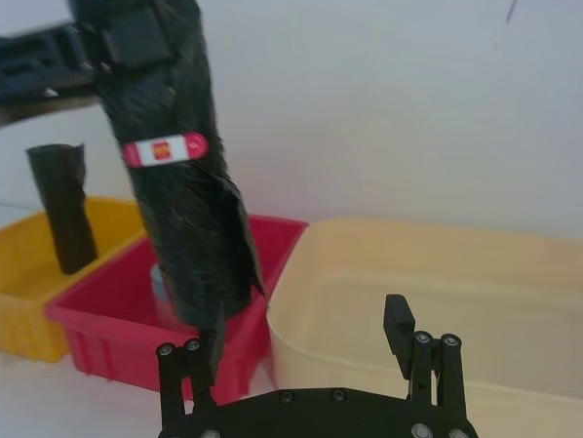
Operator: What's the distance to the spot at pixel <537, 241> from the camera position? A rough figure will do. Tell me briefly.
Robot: Close to 0.38 metres.
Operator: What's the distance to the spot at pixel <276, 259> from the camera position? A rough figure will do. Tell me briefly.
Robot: Close to 0.45 metres.
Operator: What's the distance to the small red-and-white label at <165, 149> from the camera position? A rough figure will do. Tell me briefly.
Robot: Close to 0.15 metres.
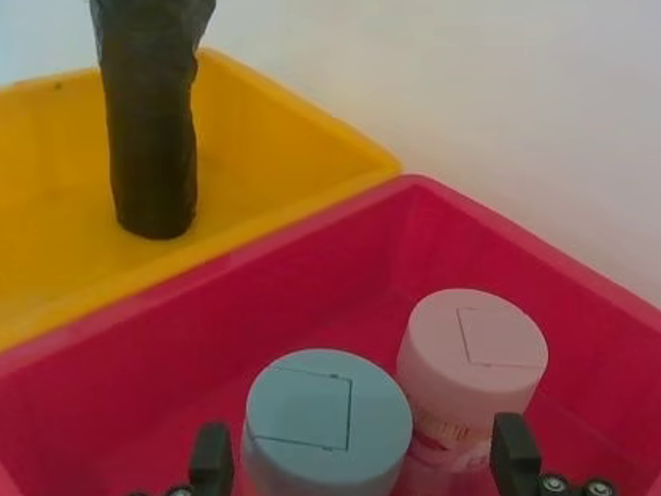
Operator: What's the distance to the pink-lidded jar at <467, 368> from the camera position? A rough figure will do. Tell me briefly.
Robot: Close to 0.17 metres.
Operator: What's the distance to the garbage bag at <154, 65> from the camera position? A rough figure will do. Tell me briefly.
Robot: Close to 0.27 metres.
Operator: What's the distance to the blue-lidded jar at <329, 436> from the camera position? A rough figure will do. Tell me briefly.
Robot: Close to 0.15 metres.
